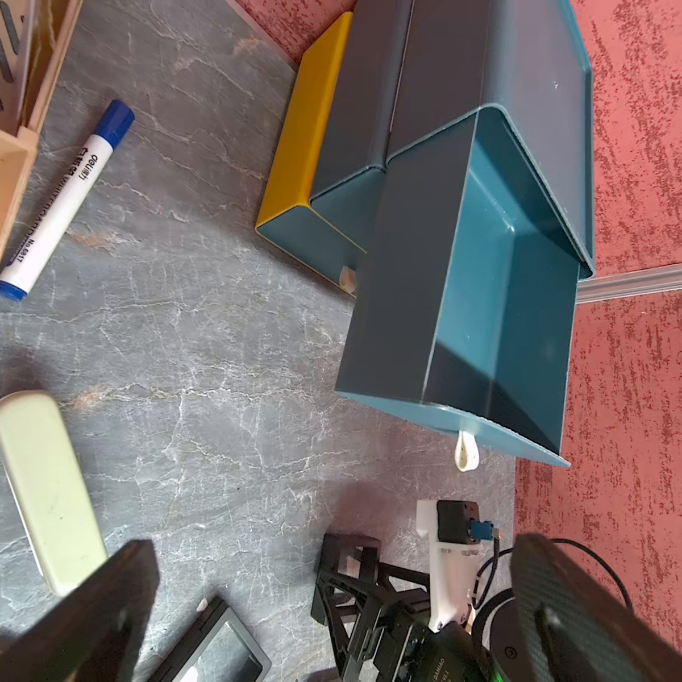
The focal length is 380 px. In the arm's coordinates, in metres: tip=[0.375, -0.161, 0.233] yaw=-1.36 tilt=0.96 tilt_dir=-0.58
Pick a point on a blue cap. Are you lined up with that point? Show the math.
Blue cap: pixel (117, 119)
Where the gripper would land if lowered straight down: (91, 459)
Error right in the image ≈ -0.004 m
Error up in the image ≈ 0.214 m
Image right, in the arm's axes = (cos(yaw), sin(yaw)) = (cos(-1.36), sin(-1.36)) = (0.209, -0.978)
Image up, in the arm's axes = (-sin(yaw), cos(yaw)) = (0.978, 0.209)
Move = error right × image right + error up × image up = -0.004 × (0.209, -0.978) + 0.214 × (0.978, 0.209) = (0.208, 0.049) m
Goal = tip + move = (0.375, -0.161) + (0.208, 0.049) = (0.583, -0.112) m
Distance to move = √(0.208² + 0.049²) = 0.214 m
Lined up (within 0.02 m)? 0.214 ≥ 0.02, so no
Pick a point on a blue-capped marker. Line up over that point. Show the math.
Blue-capped marker: pixel (19, 275)
Where the gripper would land if lowered straight down: (91, 459)
Error right in the image ≈ -0.047 m
Error up in the image ≈ 0.101 m
Image right, in the arm's axes = (cos(yaw), sin(yaw)) = (cos(-1.36), sin(-1.36)) = (0.209, -0.978)
Image up, in the arm's axes = (-sin(yaw), cos(yaw)) = (0.978, 0.209)
Move = error right × image right + error up × image up = -0.047 × (0.209, -0.978) + 0.101 × (0.978, 0.209) = (0.089, 0.067) m
Goal = tip + move = (0.375, -0.161) + (0.089, 0.067) = (0.464, -0.094) m
Distance to move = √(0.089² + 0.067²) = 0.111 m
Lined up before moving (within 0.02 m)? 0.111 ≥ 0.02, so no
